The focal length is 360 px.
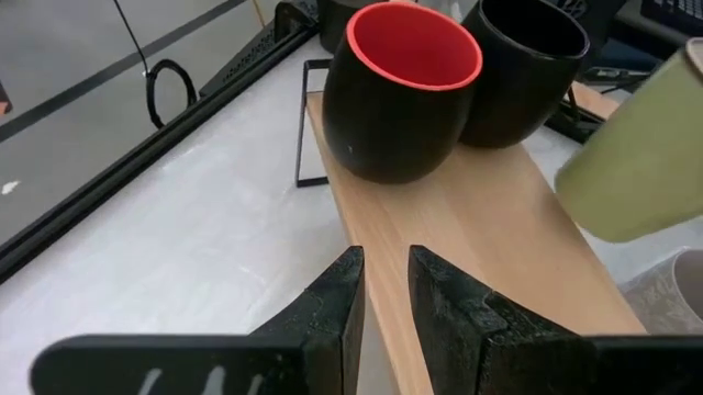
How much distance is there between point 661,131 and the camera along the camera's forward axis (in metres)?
0.213

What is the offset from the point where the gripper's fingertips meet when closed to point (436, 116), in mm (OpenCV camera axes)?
(39, -69, 102)

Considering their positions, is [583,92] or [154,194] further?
[583,92]

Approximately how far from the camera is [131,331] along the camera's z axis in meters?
0.334

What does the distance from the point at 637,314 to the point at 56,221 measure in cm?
63.2

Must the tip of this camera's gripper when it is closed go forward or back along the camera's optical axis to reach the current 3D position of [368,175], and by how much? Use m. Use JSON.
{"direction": "forward", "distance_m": 0.149}

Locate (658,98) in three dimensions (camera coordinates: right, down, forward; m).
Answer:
(0.186, -0.063, 0.215)

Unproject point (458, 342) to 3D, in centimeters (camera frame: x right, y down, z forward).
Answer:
(2.0, 2.7, 6.7)

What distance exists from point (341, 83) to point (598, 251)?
456 mm

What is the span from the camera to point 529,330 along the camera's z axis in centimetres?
5.7

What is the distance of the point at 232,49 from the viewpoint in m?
1.969

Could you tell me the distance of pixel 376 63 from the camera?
253mm

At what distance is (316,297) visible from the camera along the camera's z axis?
0.069 metres

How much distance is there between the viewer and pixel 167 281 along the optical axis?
36.4 cm

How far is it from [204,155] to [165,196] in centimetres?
7.3

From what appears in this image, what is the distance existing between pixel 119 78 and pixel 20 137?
48.6 centimetres

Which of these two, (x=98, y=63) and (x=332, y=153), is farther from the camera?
(x=98, y=63)

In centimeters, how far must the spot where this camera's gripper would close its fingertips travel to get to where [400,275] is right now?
14.6

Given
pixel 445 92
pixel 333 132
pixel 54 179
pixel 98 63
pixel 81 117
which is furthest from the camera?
pixel 98 63

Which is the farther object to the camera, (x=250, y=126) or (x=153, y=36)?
(x=153, y=36)

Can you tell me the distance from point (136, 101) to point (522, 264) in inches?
73.64

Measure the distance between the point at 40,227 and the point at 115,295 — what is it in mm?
107

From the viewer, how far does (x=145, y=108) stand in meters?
1.639

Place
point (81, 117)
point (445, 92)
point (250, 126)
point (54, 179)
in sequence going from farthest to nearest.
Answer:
point (81, 117) → point (54, 179) → point (250, 126) → point (445, 92)

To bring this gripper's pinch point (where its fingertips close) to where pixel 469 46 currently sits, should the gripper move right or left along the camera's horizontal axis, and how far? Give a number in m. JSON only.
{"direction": "right", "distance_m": 0.064}

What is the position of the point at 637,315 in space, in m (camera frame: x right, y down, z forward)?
(0.318, 0.129, 0.394)

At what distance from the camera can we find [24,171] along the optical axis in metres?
1.375
